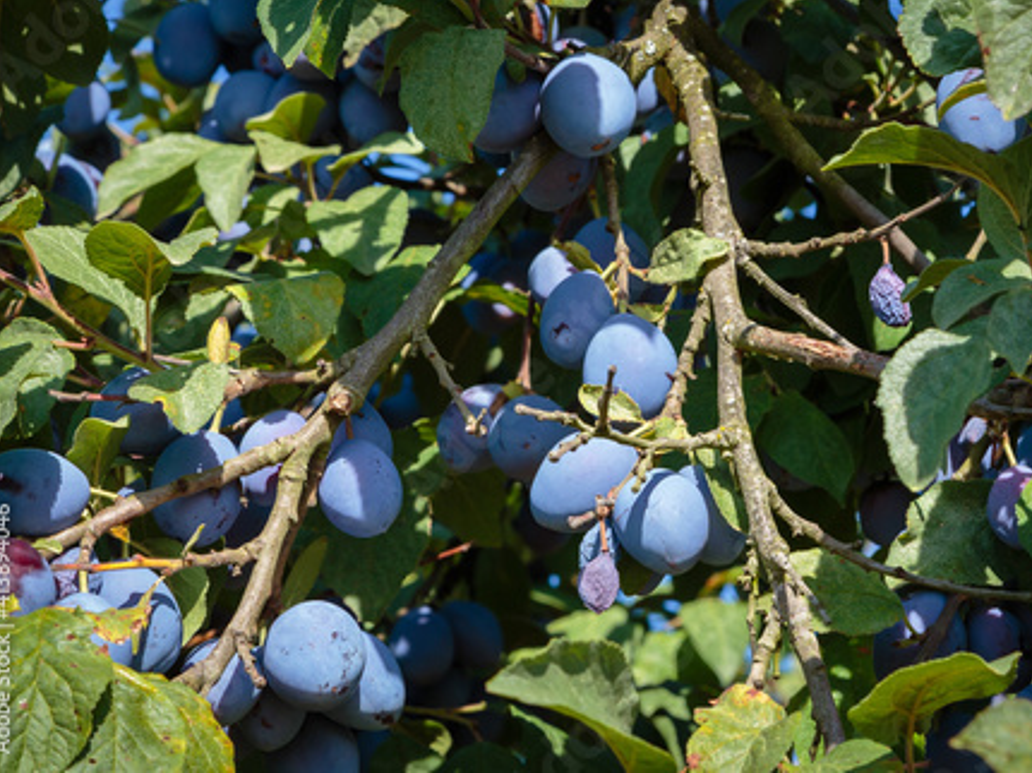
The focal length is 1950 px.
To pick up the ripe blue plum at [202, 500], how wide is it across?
34 mm.
